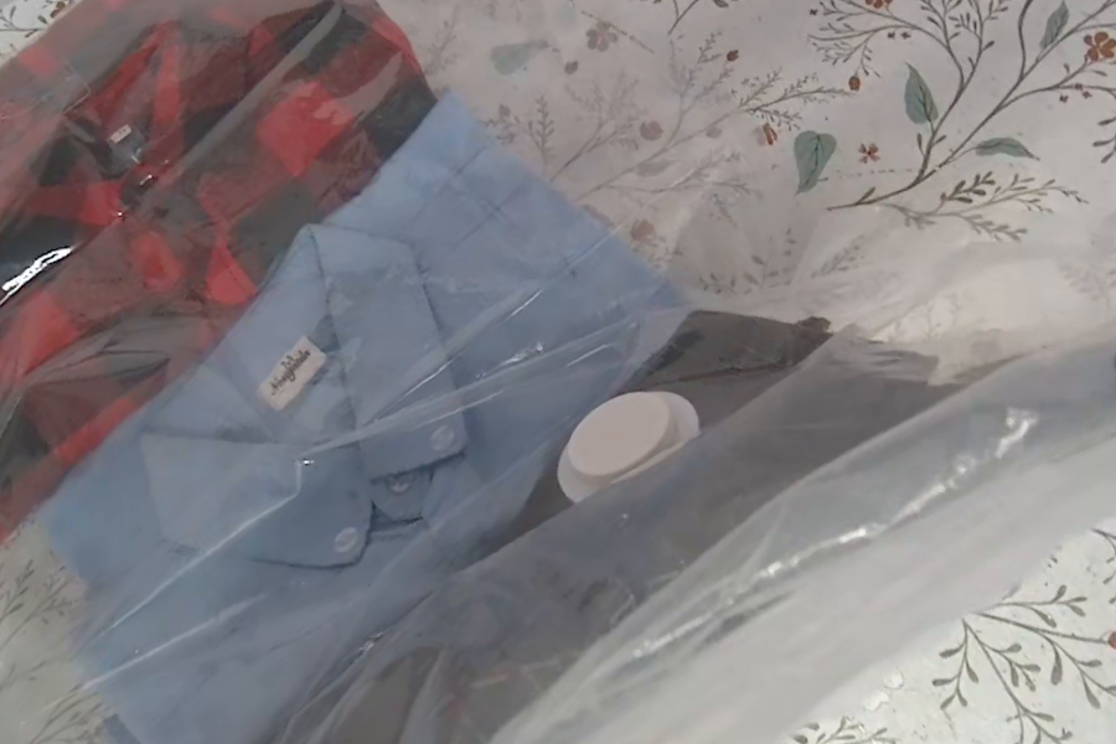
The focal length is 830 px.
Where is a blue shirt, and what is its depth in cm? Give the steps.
Location: (355, 443)
Endpoints: (104, 699), (570, 203)
Size in pixels = sqrt((570 - 104)^2 + (699 - 203)^2) = 681 px
Real size ≈ 29.8 cm
Depth = focal length * real size / size in pixels = 830 * 29.8 / 681 = 36.3 cm
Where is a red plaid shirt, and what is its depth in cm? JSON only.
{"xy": [222, 92], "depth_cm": 44.1}
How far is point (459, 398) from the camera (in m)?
0.383
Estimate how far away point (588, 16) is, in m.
0.437
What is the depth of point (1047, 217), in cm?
37.7
